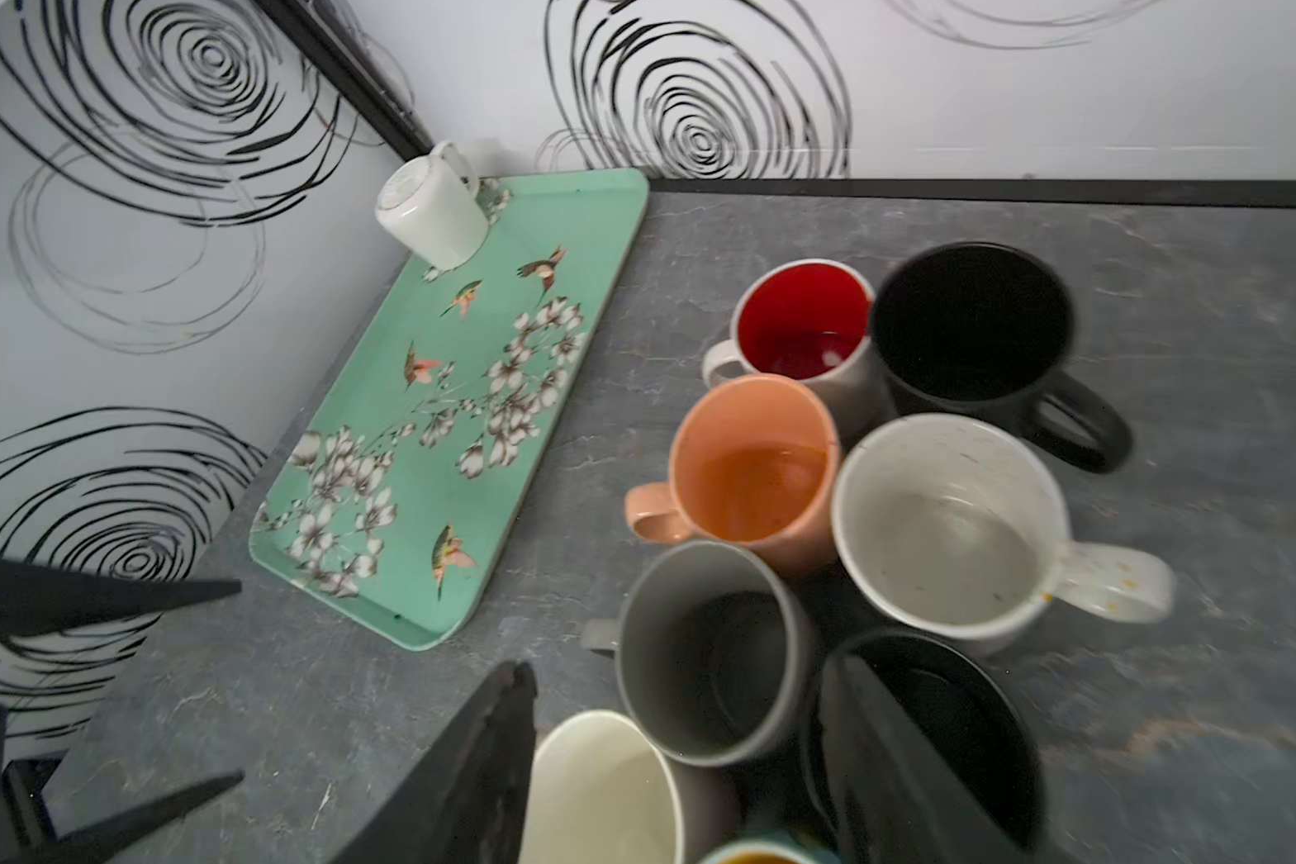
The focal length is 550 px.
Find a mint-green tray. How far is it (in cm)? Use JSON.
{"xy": [390, 509], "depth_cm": 49.3}
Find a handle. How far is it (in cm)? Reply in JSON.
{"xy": [1117, 581], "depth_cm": 20.6}
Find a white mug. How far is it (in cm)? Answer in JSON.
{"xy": [962, 553], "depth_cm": 29.9}
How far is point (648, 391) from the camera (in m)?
0.448
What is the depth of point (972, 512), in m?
0.303
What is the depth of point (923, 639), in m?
0.213
